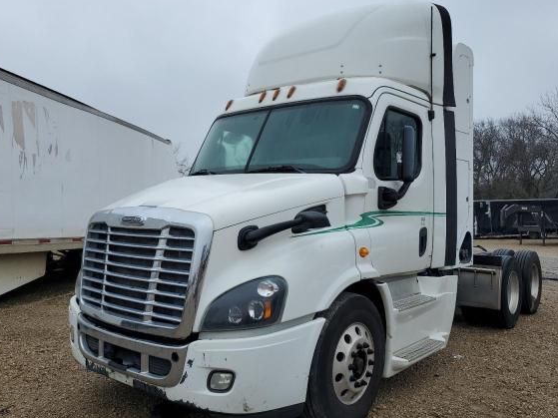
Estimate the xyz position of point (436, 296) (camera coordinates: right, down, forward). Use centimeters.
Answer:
(154, 86, 475)

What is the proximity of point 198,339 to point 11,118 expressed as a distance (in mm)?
6783

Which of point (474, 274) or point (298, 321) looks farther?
point (474, 274)

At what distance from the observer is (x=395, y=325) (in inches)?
158

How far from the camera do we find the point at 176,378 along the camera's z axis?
118 inches

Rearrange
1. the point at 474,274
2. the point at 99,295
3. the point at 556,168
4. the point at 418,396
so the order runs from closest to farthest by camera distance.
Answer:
the point at 99,295 < the point at 418,396 < the point at 474,274 < the point at 556,168

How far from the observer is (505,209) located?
26219 mm

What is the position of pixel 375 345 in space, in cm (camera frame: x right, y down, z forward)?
(75, 106, 379)

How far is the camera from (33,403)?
4.15 meters

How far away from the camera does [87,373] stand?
4831 mm

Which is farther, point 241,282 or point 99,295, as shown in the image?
point 99,295

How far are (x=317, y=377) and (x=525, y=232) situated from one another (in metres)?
26.8

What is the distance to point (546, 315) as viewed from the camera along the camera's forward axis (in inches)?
304

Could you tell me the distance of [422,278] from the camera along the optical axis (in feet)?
15.8

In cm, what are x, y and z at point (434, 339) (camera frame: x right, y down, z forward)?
(150, 126, 467)

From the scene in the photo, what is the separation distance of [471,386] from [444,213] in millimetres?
1686

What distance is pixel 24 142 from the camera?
8314 mm

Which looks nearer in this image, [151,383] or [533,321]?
[151,383]

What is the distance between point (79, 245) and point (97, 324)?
6.50 m

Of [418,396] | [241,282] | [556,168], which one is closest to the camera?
[241,282]

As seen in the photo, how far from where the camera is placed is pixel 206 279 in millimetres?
3026

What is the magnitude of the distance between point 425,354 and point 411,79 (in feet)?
8.65

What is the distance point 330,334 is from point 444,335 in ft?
6.64
